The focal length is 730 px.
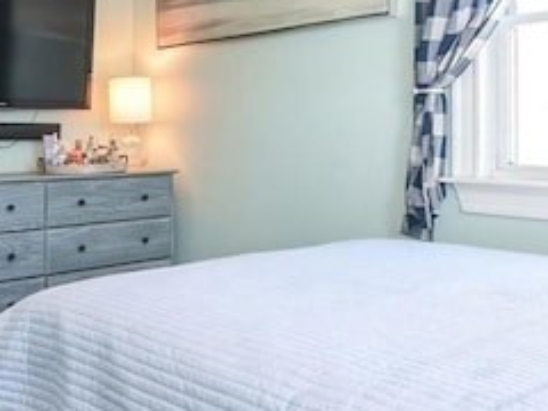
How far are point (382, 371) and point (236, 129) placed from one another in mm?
2606

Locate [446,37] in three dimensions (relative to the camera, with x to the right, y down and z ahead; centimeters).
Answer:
(63, -63, 280)

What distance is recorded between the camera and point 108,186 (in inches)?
143

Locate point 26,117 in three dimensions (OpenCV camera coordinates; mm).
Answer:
(-1351, -477, 3801)

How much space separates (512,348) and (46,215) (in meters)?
2.50

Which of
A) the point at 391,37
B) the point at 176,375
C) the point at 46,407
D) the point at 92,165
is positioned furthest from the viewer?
the point at 92,165

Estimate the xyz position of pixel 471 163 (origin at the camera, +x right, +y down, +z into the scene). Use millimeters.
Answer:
(736, -171, 2923)

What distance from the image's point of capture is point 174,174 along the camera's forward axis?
13.1 ft

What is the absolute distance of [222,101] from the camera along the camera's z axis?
3777 millimetres

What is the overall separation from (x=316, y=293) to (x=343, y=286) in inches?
4.7

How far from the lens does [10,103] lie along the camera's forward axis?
141 inches

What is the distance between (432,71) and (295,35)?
2.65 ft

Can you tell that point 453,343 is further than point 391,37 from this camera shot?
No

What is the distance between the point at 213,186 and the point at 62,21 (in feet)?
3.95

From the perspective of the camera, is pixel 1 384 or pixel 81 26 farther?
pixel 81 26

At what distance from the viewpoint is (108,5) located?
415 centimetres

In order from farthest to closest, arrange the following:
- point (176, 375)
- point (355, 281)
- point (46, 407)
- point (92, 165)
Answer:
1. point (92, 165)
2. point (355, 281)
3. point (46, 407)
4. point (176, 375)

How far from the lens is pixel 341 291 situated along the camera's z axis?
5.90ft

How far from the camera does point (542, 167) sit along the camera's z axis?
2.82 metres

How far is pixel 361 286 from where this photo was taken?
6.11ft

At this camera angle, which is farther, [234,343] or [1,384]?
[1,384]

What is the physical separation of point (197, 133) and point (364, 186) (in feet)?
3.62

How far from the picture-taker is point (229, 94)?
374 centimetres
